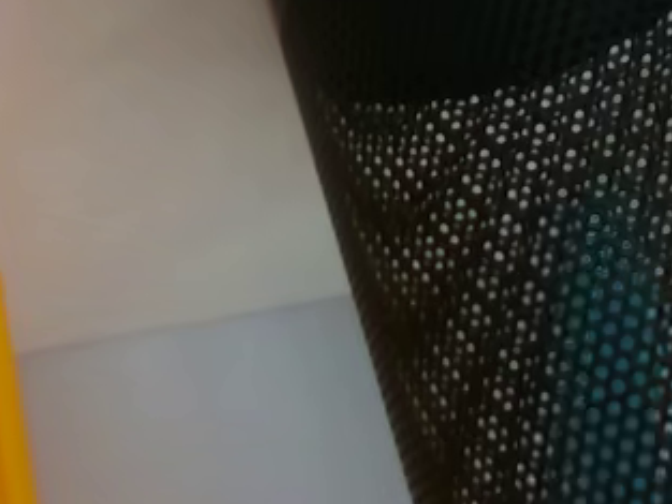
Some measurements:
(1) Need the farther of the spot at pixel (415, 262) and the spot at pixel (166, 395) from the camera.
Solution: spot at pixel (166, 395)
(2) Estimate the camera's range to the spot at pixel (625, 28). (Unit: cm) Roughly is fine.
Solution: 16
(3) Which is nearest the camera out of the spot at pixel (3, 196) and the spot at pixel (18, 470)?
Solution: spot at pixel (18, 470)
